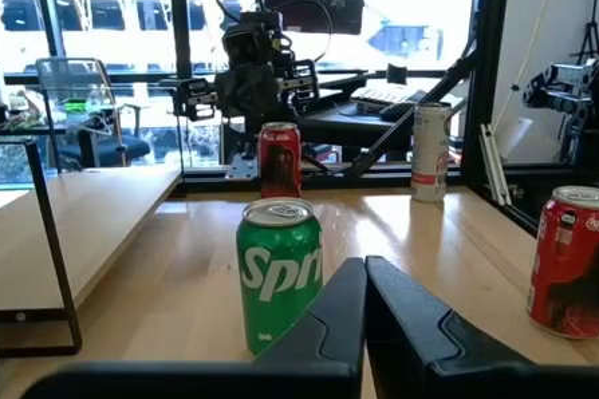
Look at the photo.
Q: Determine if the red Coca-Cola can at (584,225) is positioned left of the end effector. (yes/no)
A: no
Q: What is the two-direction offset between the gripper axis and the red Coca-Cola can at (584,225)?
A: right 19.9 cm and down 8.0 cm
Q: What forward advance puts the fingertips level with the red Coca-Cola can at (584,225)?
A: 21.6 cm
